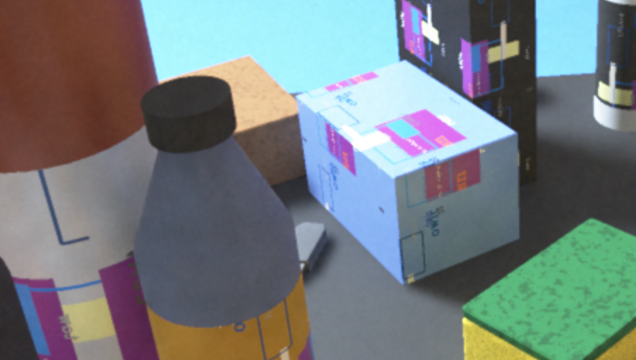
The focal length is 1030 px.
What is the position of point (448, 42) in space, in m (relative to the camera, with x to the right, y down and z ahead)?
(0.071, -0.075, 0.568)

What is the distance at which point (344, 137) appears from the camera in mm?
542

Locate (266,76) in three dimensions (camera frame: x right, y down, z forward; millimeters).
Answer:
(-33, -67, 666)

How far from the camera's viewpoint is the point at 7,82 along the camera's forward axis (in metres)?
0.345

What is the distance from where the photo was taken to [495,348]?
45.0 centimetres

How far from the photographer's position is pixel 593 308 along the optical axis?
1.465 ft

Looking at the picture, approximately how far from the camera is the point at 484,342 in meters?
0.454

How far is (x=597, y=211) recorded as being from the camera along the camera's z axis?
0.573 m

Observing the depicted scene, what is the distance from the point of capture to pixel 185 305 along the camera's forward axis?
1.138 ft

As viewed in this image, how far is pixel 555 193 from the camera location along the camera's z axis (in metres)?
0.593

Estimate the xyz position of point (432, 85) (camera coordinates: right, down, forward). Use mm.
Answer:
(64, -53, 579)

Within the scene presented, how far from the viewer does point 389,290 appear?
53.3 centimetres
